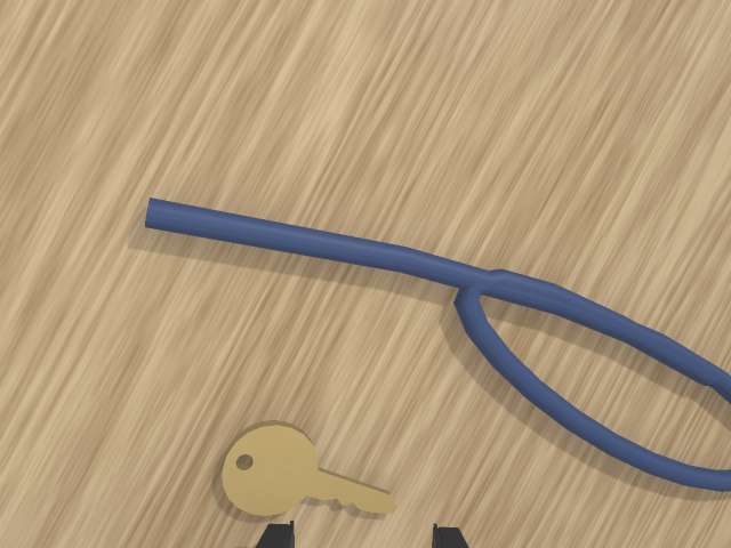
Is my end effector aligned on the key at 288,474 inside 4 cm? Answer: yes
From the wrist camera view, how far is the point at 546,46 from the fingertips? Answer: roughly 13.2 cm
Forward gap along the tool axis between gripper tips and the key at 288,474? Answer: roughly 0.9 cm
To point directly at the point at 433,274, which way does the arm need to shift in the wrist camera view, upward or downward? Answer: up
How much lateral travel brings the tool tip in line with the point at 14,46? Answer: left 6.9 cm
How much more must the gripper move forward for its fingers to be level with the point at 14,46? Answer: roughly 1.9 cm
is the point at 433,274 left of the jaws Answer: no
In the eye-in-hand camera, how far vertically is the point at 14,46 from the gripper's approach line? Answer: up 11.0 cm
